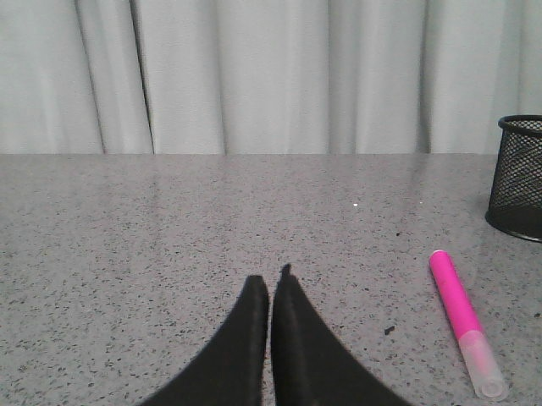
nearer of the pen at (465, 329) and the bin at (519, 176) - the pen
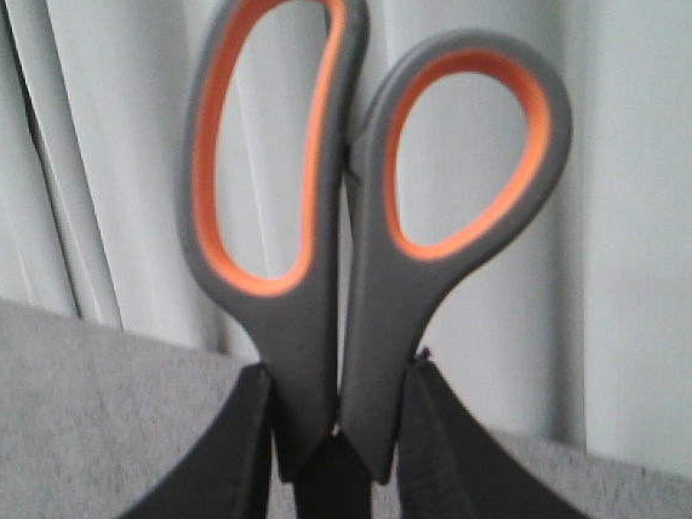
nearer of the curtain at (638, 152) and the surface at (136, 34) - the curtain at (638, 152)
